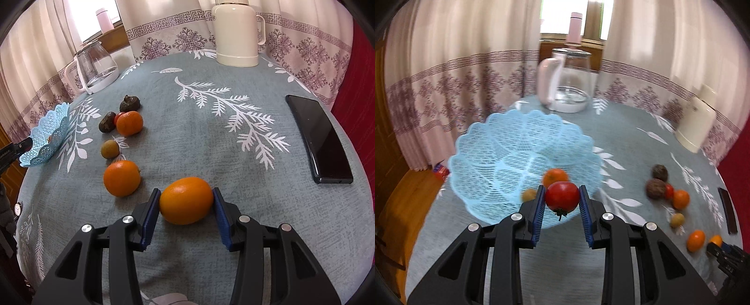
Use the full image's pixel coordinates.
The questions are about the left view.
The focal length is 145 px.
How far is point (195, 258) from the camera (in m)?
0.093
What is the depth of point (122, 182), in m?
0.129
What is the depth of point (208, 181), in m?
0.138
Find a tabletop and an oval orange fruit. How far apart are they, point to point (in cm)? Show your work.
Tabletop: at (211, 141), depth ≈ 16.8 cm
Oval orange fruit: at (186, 200), depth ≈ 9.8 cm
Offset in the image plane ≈ 5.7 cm
Depth offset = 16.8 − 9.8 = 7.0 cm
Total distance = √(offset in the image plane² + depth offset²) = √(5.7² + 7.0²) = 9.0 cm
